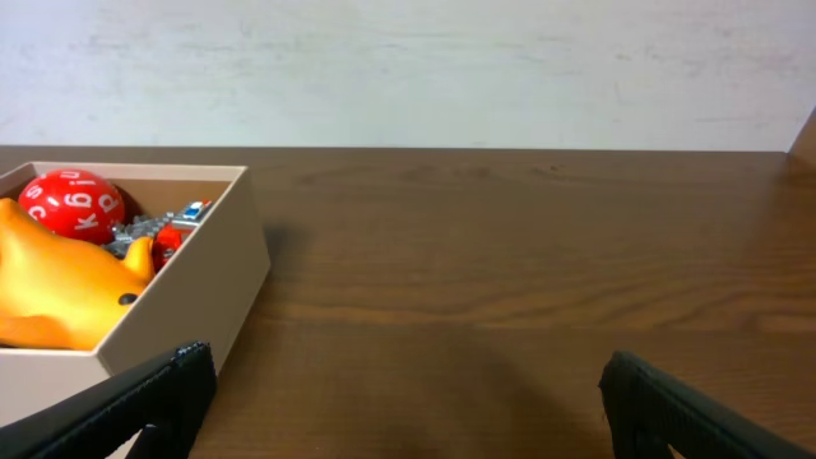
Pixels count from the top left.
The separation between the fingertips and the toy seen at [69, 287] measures 25.0 centimetres.
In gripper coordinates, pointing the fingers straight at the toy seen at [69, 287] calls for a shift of 20.1 centimetres to the left and 6.3 centimetres down.
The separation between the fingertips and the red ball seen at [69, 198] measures 32.8 centimetres.
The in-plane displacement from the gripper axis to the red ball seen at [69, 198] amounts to 24.9 centimetres to the left and 3.5 centimetres down.
